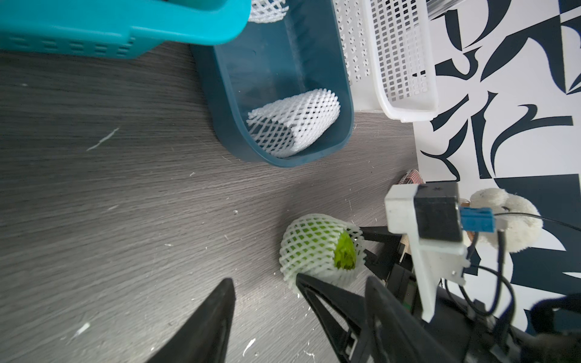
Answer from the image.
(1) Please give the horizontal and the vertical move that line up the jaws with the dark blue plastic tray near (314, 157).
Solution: 1.8 cm right, 1.3 cm up
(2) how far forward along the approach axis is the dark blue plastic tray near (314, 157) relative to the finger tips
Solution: approximately 12.0 cm
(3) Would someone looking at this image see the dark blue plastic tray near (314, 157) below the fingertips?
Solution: no
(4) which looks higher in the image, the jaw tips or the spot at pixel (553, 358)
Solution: the jaw tips
